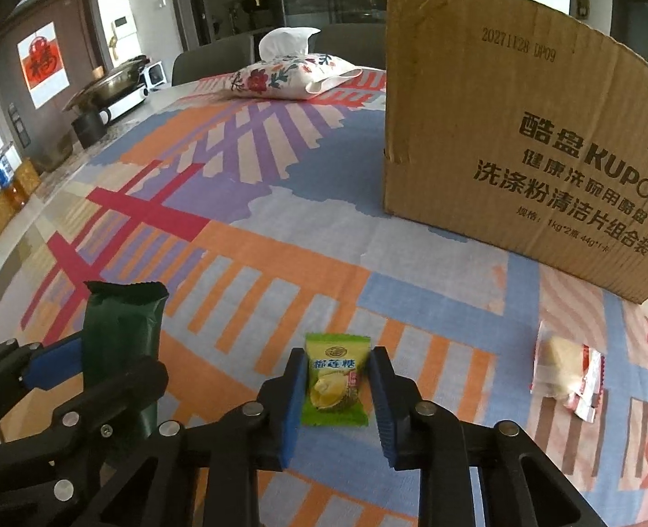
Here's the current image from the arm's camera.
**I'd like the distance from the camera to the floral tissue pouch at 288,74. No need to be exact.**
Roughly 33 cm.

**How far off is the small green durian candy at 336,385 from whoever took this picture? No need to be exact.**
It's roughly 11 cm from the lens.

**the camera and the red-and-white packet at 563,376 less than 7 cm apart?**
No

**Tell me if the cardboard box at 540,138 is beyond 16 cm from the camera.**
No

